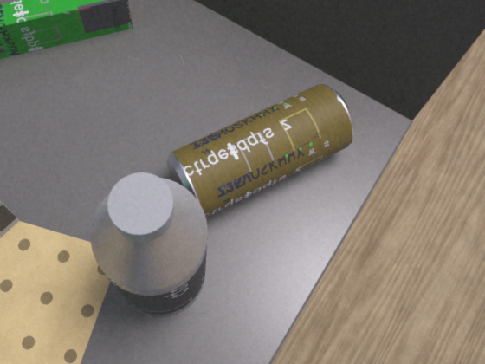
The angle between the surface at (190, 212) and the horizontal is 59°.
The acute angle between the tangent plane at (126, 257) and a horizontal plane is 59°.
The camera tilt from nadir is 22°.
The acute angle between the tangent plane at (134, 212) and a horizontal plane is 0°.
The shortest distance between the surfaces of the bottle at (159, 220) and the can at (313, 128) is 0.010 m.
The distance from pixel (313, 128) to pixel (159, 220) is 0.173 m.
